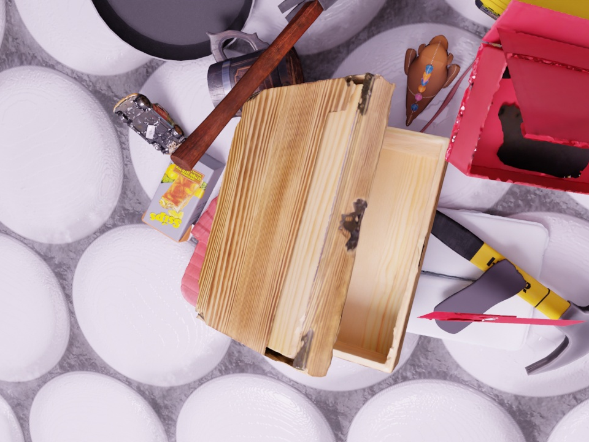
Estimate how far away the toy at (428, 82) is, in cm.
68.1
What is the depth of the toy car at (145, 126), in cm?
78.8
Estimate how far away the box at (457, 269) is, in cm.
76.5
